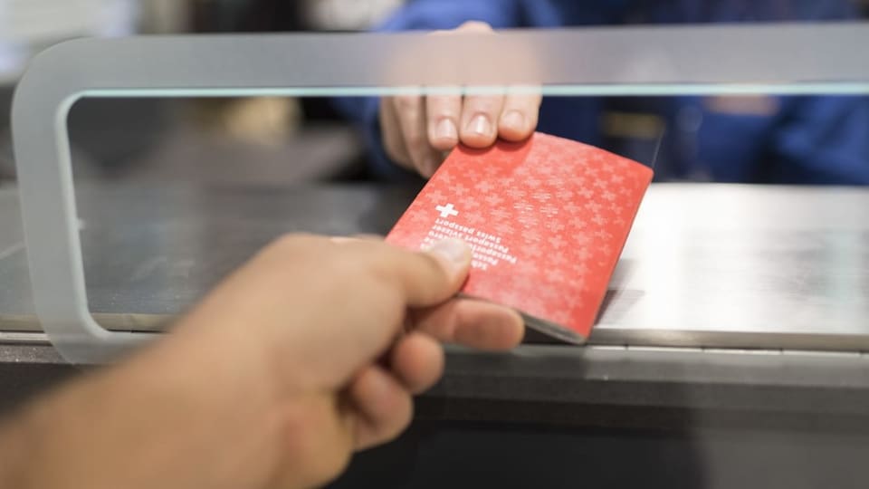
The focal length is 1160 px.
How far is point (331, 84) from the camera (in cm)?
46.4
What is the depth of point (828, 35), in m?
0.439
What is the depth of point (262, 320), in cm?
39.4
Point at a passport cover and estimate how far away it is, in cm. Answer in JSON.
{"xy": [533, 225], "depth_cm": 47.6}
